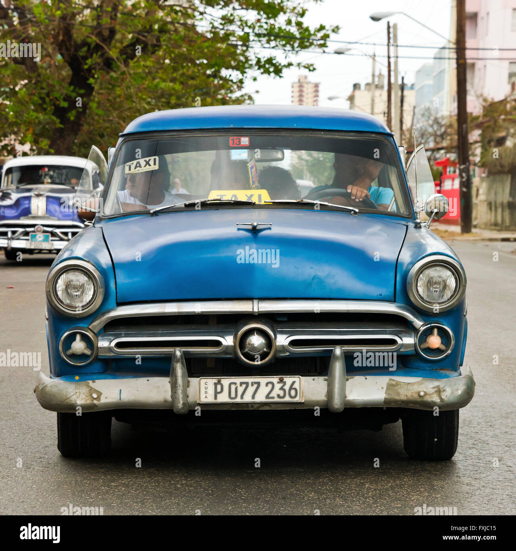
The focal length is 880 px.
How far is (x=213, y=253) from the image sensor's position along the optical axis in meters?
4.02

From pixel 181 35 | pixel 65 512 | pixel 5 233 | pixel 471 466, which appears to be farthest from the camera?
pixel 181 35

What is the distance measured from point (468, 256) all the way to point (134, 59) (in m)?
11.5

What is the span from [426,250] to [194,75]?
867 inches

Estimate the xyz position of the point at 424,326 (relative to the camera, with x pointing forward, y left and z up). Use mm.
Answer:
(3990, -757, -232)

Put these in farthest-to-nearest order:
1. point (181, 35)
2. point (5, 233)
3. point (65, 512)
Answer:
point (181, 35) → point (5, 233) → point (65, 512)

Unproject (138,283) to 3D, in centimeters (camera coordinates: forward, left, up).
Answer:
(399, 55, -4)

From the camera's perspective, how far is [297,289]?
394 cm

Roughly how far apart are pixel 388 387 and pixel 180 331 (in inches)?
38.0

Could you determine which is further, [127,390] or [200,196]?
[200,196]

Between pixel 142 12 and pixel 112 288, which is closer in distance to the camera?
pixel 112 288

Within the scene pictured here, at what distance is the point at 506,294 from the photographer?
12711 millimetres

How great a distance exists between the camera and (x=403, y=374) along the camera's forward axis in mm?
3996

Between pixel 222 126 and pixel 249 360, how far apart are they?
180 centimetres

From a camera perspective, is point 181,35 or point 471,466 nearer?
point 471,466

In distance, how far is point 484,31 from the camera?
58.5 metres

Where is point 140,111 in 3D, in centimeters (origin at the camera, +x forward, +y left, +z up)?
(2409, 324, 453)

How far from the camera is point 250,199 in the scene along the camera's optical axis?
4.86 m

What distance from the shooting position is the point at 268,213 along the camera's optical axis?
4535 millimetres

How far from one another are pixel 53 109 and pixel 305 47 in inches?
283

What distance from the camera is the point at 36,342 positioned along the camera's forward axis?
838 cm
